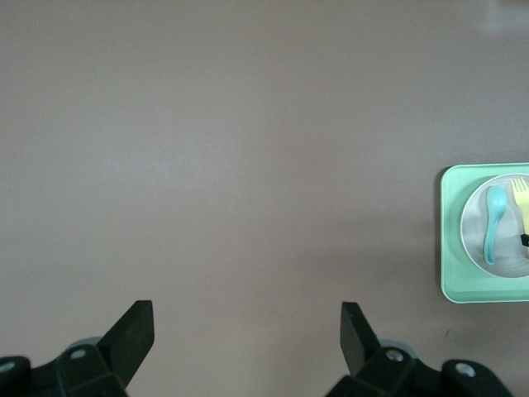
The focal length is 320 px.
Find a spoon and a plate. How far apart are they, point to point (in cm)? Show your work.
Spoon: at (497, 194), depth ≈ 60.5 cm
Plate: at (511, 264), depth ≈ 61.7 cm
Difference in the image plane ≈ 14.0 cm
Depth difference = 61.7 - 60.5 = 1.2 cm
Distance = √(difference in the image plane² + depth difference²) = √(14.0² + 1.2²) = 14.1 cm
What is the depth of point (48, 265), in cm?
63.5
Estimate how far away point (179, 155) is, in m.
0.621
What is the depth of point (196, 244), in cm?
62.9
